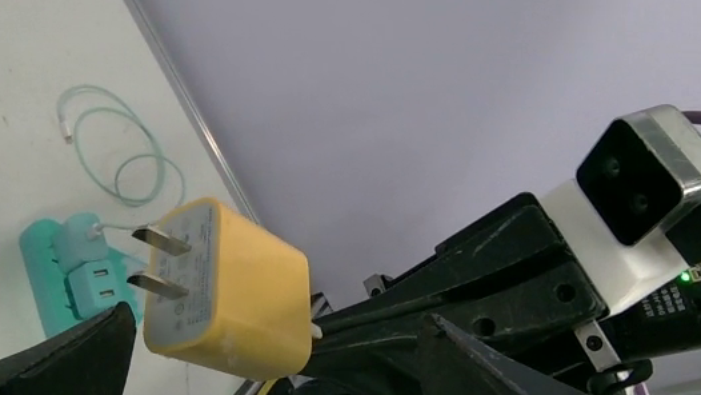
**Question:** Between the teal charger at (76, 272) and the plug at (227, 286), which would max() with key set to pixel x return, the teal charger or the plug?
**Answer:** the plug

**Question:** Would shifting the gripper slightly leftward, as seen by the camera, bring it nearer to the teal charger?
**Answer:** yes

